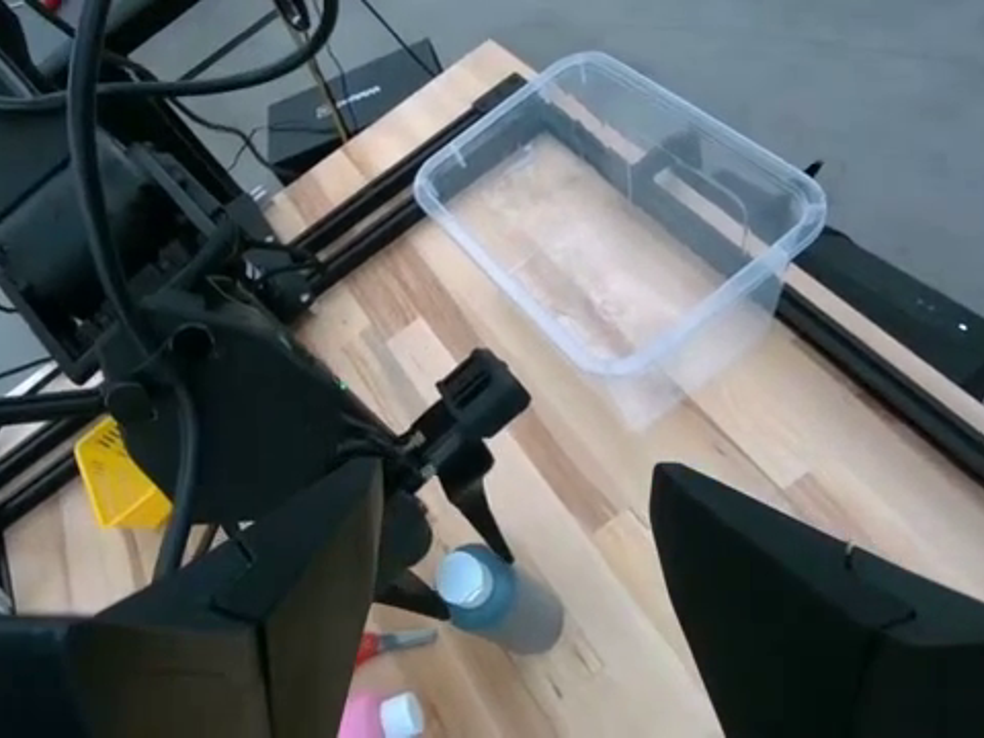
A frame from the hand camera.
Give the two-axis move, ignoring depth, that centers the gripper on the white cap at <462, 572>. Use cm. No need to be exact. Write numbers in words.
Left: one centimetre; down: seventeen centimetres.
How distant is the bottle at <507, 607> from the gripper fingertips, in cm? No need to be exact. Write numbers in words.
Twenty-nine centimetres.
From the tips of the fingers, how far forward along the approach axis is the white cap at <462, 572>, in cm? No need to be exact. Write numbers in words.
Twenty-one centimetres.
